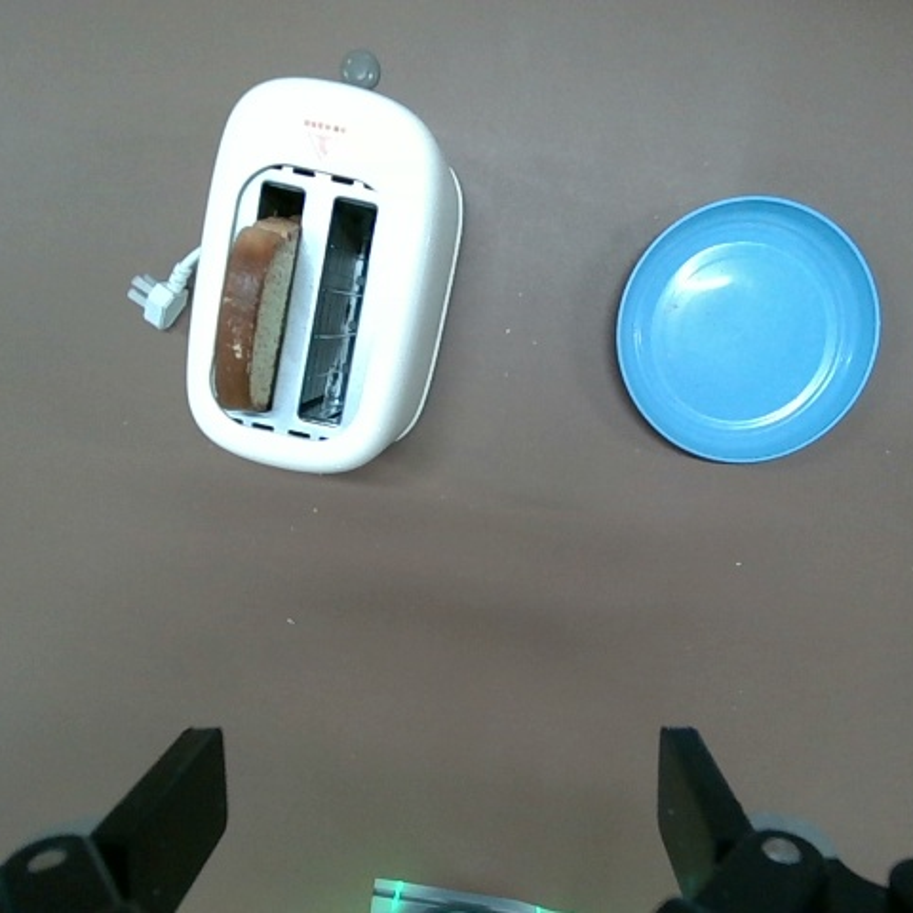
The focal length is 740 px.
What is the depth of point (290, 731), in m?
0.645
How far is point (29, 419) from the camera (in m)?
0.597
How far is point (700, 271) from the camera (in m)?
0.557
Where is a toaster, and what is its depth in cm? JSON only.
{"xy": [330, 156], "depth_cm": 40.2}
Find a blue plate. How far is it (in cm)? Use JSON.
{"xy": [748, 305], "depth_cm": 56.2}
